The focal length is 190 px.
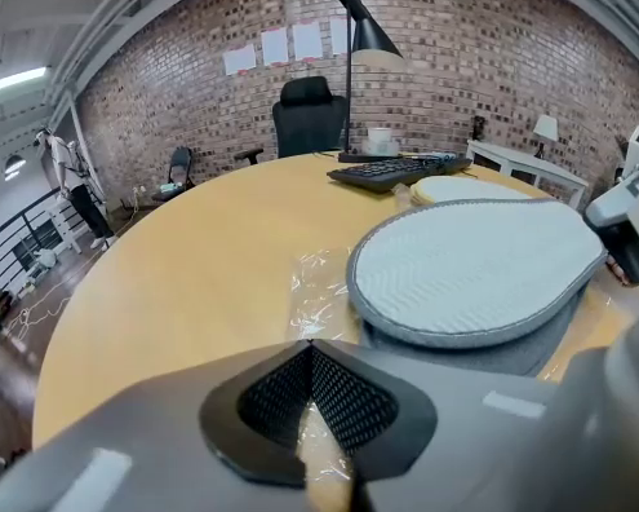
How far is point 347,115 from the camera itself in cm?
44.6

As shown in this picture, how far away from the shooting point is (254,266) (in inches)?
7.11

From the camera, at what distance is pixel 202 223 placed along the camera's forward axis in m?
0.268

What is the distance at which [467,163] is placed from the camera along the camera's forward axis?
17.32 inches

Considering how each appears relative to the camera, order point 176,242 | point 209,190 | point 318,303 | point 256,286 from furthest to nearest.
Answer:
point 209,190 > point 176,242 > point 256,286 > point 318,303

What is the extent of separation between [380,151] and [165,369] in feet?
2.023

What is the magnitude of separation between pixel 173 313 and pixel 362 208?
25.2cm

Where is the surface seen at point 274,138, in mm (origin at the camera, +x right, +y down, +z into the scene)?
(-398, -1052, 1555)

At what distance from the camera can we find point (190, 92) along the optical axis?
1.321m

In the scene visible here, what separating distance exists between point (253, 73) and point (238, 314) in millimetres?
1957

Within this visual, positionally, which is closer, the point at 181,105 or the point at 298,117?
the point at 298,117

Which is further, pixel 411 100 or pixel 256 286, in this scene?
pixel 411 100

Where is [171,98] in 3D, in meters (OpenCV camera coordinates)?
(-1.544, -1.649, 1.363)

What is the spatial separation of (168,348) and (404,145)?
1.801m

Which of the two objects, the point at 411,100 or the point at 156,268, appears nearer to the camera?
the point at 156,268

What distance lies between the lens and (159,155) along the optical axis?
1807 mm

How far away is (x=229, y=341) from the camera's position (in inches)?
4.73

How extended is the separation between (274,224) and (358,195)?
0.145 m

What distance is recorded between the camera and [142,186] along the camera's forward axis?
2154 millimetres

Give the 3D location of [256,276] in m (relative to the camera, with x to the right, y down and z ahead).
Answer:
(-0.057, 0.018, 0.171)

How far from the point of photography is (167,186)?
66.07 inches

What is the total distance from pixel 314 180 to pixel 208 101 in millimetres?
1947

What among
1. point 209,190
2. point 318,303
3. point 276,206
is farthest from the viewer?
point 209,190
